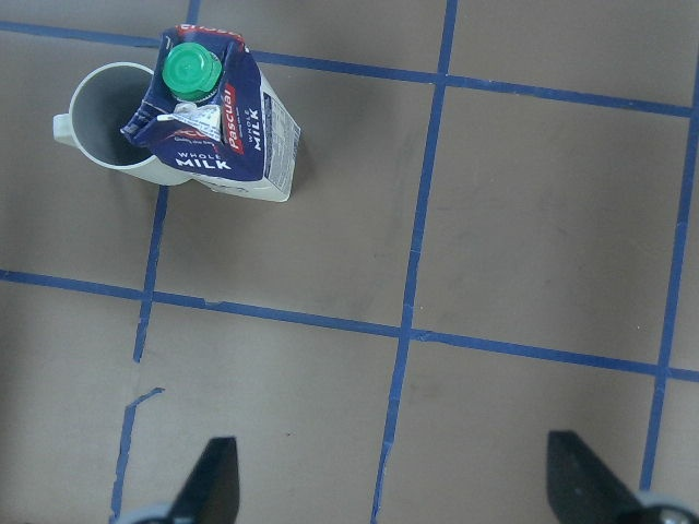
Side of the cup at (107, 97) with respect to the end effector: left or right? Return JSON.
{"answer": "left"}

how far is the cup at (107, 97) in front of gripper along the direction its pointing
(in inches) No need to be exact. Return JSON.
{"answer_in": 11}

